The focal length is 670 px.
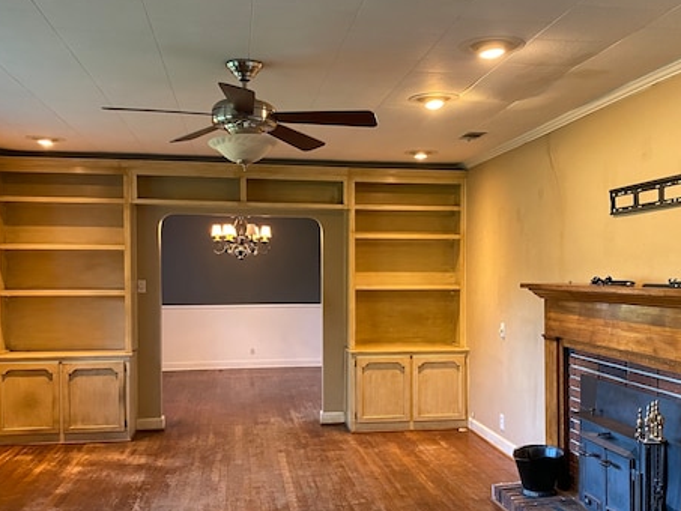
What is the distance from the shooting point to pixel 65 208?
20.6 feet

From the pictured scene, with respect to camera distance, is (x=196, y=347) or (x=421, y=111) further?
(x=196, y=347)

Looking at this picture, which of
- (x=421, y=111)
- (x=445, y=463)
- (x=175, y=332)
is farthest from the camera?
(x=175, y=332)

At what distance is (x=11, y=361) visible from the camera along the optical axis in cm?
582

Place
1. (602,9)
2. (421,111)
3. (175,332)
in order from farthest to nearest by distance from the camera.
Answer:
(175,332) → (421,111) → (602,9)

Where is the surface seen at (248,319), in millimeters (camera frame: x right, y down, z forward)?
(-1468, 1034, 10750)

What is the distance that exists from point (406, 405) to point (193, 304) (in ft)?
17.4

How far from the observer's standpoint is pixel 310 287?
10916 millimetres

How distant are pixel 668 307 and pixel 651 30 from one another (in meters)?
1.25

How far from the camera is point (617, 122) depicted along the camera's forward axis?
389cm

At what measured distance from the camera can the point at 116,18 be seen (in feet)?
9.18

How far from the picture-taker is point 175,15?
9.04 feet

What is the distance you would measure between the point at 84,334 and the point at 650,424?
198 inches

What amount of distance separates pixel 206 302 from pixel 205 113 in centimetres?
665

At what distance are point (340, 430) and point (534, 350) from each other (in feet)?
7.44

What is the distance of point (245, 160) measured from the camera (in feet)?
11.2

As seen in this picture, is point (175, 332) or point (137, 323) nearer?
point (137, 323)

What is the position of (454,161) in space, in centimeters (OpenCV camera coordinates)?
(110, -90, 643)

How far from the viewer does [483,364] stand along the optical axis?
19.7ft

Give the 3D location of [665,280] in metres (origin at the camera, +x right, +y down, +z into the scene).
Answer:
(1.69, 0.13, 3.41)

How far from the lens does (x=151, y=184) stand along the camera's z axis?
6.38 metres

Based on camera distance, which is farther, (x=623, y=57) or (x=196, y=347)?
(x=196, y=347)

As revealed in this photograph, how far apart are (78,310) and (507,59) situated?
468cm
